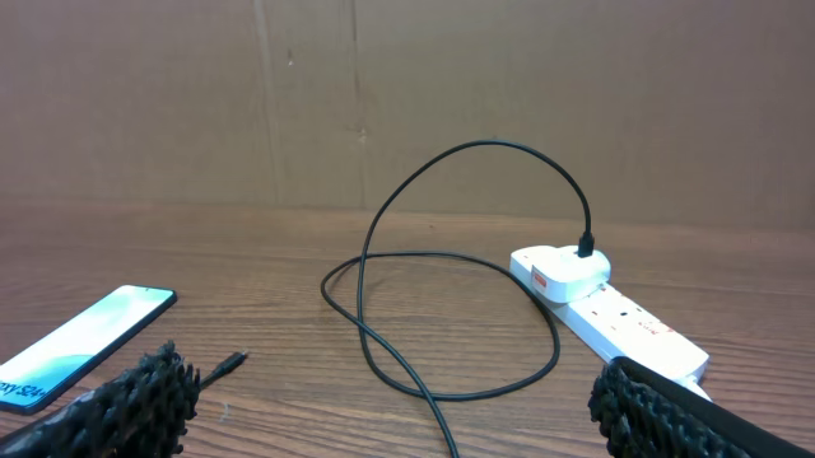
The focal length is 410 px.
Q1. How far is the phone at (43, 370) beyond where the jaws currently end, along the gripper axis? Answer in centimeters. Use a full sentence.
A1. Ignoring sideways offset, the phone at (43, 370) is ahead of the fingertips along the approach axis by 19.1 cm.

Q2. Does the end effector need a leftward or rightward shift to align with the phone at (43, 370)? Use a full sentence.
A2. Horizontally, the phone at (43, 370) is offset from the gripper to the left.

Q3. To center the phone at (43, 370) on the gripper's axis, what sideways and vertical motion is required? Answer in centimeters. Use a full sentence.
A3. The sideways and vertical offset from the gripper's axis to the phone at (43, 370) is 30.6 cm to the left and 18.4 cm down.

